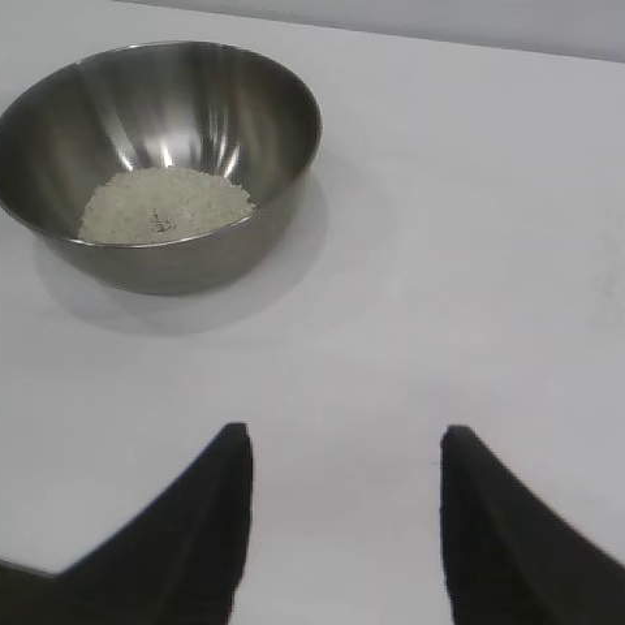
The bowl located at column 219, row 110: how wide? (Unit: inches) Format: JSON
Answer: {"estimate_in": 6.3}
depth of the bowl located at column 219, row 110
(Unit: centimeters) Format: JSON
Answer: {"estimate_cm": 39.8}
